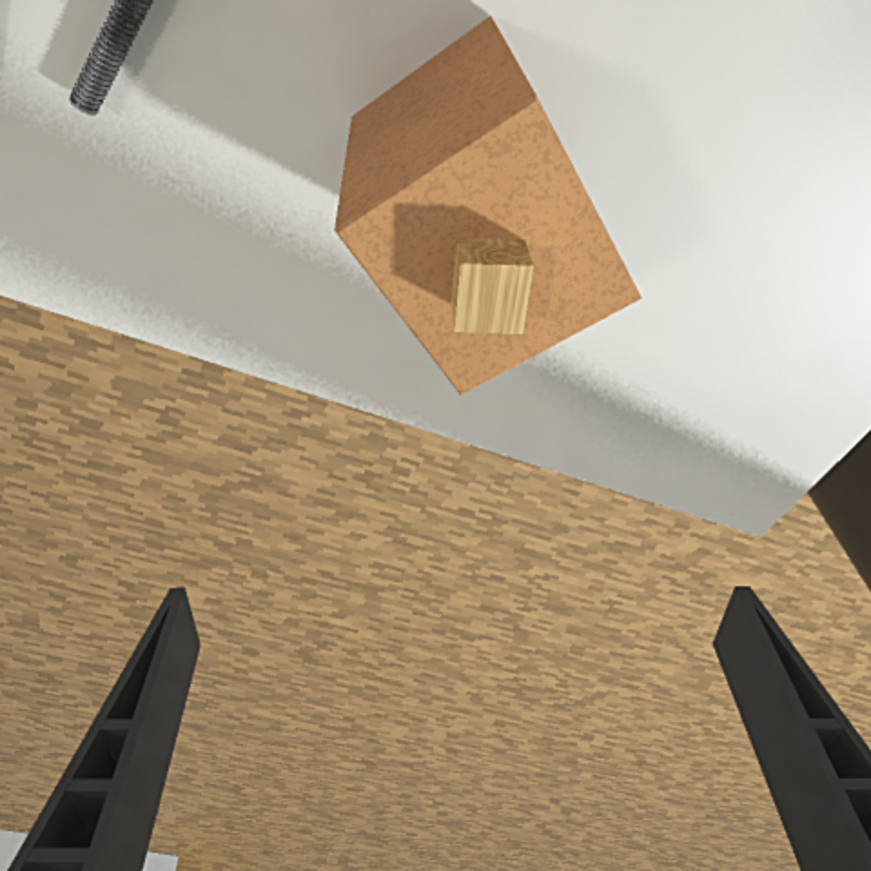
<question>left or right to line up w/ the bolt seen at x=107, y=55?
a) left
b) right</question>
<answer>a</answer>
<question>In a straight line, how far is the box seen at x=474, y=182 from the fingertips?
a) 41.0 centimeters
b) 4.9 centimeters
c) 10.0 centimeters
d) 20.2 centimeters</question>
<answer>c</answer>
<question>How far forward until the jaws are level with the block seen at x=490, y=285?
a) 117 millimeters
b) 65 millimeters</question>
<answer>b</answer>
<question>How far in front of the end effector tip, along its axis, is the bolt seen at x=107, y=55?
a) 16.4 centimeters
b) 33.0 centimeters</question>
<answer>a</answer>
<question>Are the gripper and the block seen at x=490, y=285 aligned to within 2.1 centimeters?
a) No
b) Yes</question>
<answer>a</answer>
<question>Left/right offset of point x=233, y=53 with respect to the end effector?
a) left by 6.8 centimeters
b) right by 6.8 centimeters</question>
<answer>a</answer>
